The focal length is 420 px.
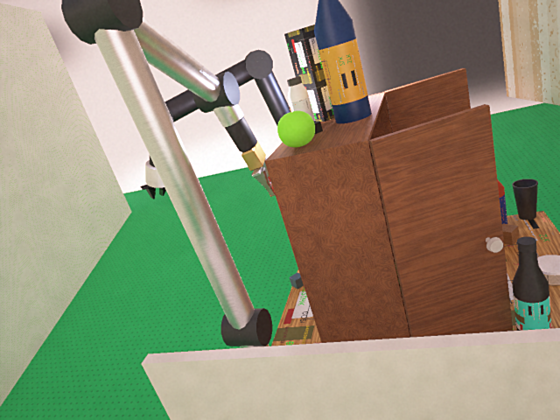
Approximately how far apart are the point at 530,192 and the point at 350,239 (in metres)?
0.721

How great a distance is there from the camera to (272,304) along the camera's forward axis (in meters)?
2.696

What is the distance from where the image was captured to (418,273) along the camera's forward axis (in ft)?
2.589

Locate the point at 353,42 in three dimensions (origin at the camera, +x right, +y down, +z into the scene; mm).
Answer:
(140, -321, 812)

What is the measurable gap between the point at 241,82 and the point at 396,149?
572 millimetres

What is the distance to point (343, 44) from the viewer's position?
0.803 m

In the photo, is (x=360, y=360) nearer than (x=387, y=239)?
Yes

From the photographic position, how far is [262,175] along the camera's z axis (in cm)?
98.8

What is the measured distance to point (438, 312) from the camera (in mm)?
825

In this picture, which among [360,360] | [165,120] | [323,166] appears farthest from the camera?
[323,166]

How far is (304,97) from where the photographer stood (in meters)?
0.884

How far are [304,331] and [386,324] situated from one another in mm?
282

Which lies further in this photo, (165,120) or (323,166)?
(323,166)

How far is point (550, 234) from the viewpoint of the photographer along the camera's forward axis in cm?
115.7

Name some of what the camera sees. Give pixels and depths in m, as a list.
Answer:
- cube (510, 234): 1.149 m
- bottle (299, 96): 0.879 m
- cup (526, 198): 1.218 m

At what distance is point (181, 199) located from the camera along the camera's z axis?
683mm

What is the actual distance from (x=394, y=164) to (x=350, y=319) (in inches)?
13.73

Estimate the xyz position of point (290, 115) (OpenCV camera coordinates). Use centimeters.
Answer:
(1.8, -17.2, 76.8)
